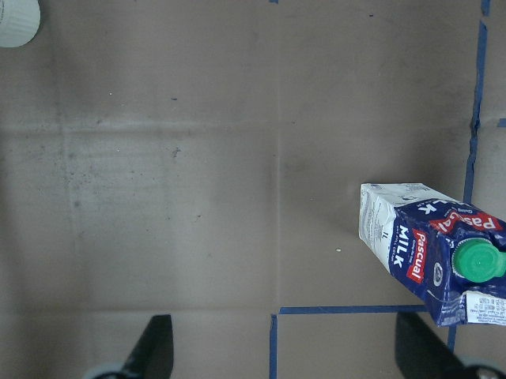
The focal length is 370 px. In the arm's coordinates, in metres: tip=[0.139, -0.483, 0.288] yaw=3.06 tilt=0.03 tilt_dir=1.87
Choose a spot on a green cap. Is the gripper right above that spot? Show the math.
Green cap: at (478, 260)
Going straight down, the gripper lands at: (263, 206)
Gap right in the picture ≈ 0.149 m
Gap up in the picture ≈ -0.010 m
Picture right, in the arm's axes = (cos(yaw), sin(yaw)) = (cos(3.06), sin(3.06)) = (-0.997, 0.082)
Picture up, in the arm's axes = (-sin(yaw), cos(yaw)) = (-0.082, -0.997)
Move = gap right * picture right + gap up * picture up = 0.149 * (-0.997, 0.082) + (-0.010) * (-0.082, -0.997) = (-0.148, 0.022) m
Goal = tip + move = (0.139, -0.483) + (-0.148, 0.022) = (-0.009, -0.461) m
Length of the move = sqrt((-0.148)^2 + 0.022^2) = 0.150 m
Lined up (within 0.02 m)? 0.150 >= 0.02, so no
